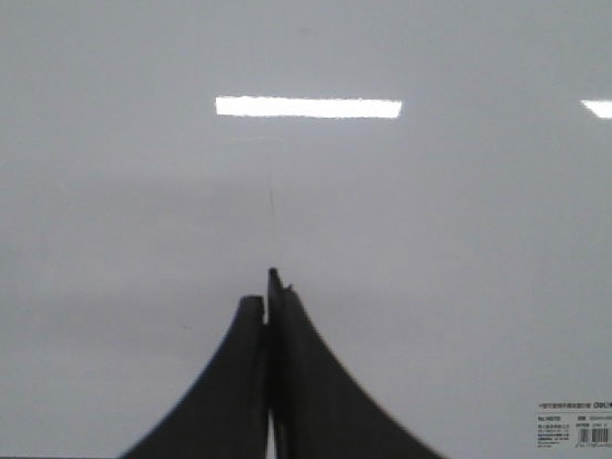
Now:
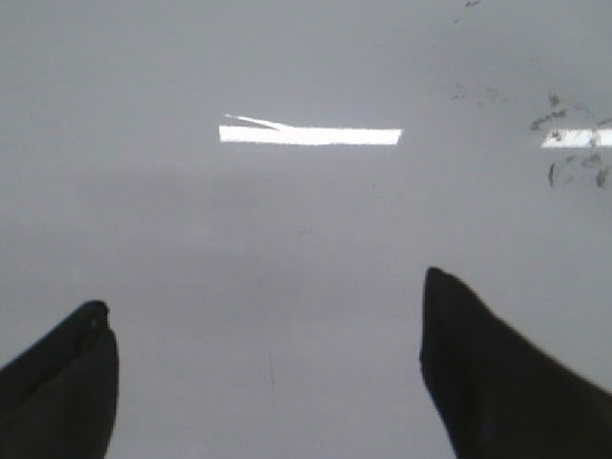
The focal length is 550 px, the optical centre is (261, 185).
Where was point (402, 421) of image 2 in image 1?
[418, 249]
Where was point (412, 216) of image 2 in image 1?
[432, 10]
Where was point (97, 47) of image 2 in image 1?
out of view
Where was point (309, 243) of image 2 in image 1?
[313, 43]
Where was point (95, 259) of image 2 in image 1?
[66, 61]
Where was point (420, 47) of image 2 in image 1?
out of view
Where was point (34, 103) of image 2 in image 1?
out of view
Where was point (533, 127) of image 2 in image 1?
out of view
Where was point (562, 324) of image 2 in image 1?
[603, 136]
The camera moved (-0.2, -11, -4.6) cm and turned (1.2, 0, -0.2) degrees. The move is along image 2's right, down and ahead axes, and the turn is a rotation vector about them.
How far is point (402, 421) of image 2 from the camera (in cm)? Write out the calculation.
In image 1: (418, 249)
Lens distortion: small
Corrected for the turn = (418, 249) rotated by (-1.2, 0, 0.2) degrees = (418, 261)
Parallax in y = 261 − 421 = -160 px
Pixels from centre = 261 − 185 = 76 px
Depth = (focal length × move down − pixels from centre × move ahead) / parallax = (550 × (-11) − 76 × (-4.6)) / (-160) = (-6050 − (-349.6)) / (-160) = -5700.4 / (-160) = 35.6 cm
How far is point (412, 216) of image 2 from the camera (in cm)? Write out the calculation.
In image 1: (432, 10)
Lens distortion: small
Corrected for the turn = (432, 10) rotated by (-1.2, 0, 0.2) degrees = (431, 23)
Parallax in y = 23 − 216 = -193 px
Pixels from centre = 23 − 185 = -162 px
Depth = (focal length × move down − pixels from centre × move ahead) / parallax = (550 × (-11) − (-162) × (-4.6)) / (-193) = (-6050 − 745.2) / (-193) = -6795.2 / (-193) = 35.2 cm
